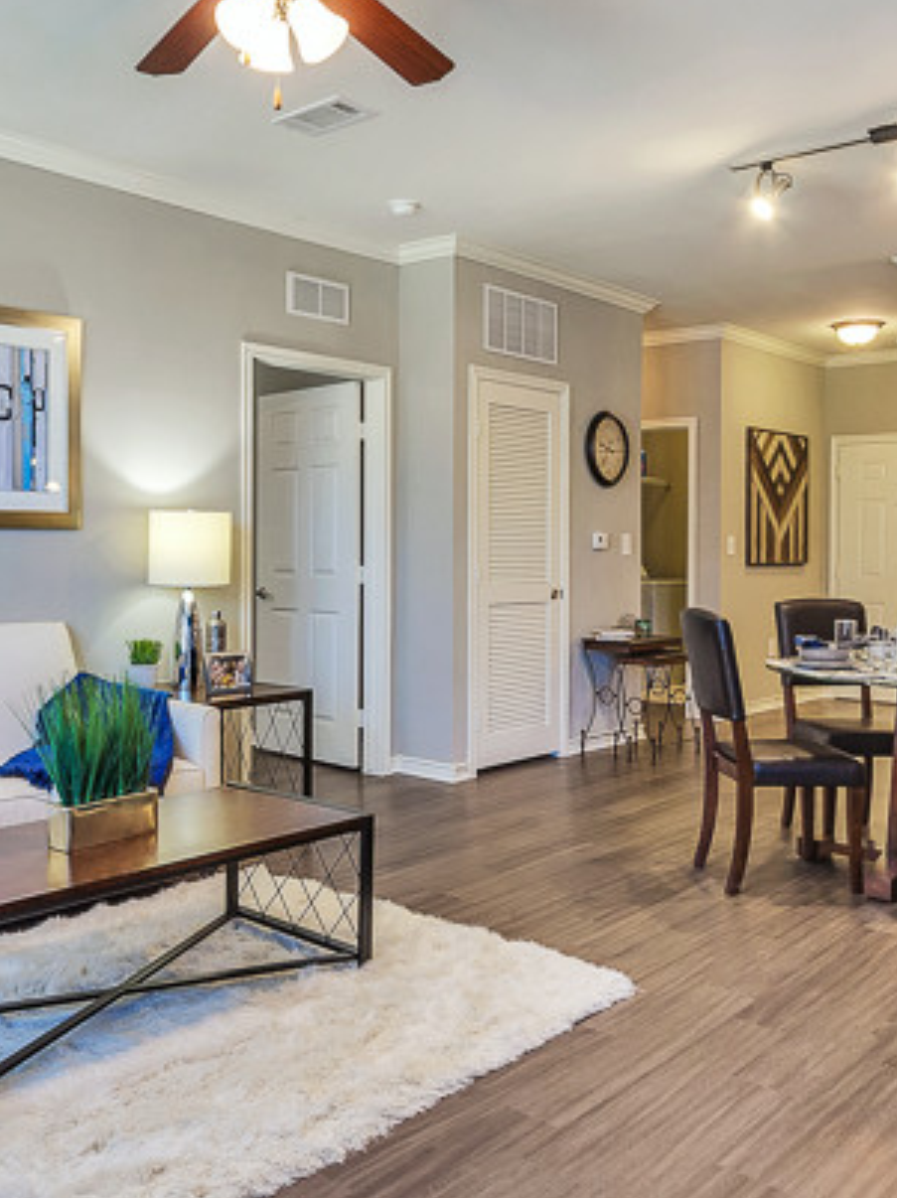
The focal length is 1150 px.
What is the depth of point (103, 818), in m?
2.800
